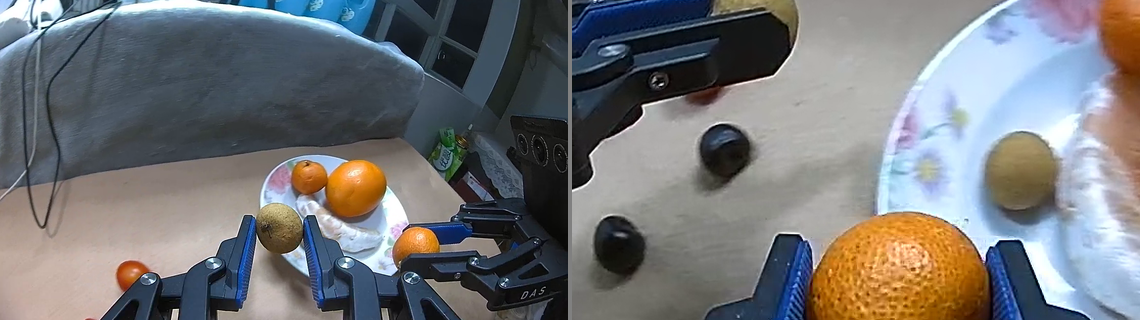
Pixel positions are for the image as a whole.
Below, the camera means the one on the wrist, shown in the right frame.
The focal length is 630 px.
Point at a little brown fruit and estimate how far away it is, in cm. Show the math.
Position in the image: (1022, 171)
Opposite edges: (1021, 131), (1021, 213)
Apparent size = 213 - 131 = 82 px
Physical size ≈ 2.7 cm
Depth = focal length × physical size / apparent size = 630 × 2.7 / 82 = 20.7 cm
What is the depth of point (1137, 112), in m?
0.210
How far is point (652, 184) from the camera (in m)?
0.276
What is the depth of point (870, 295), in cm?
10.3
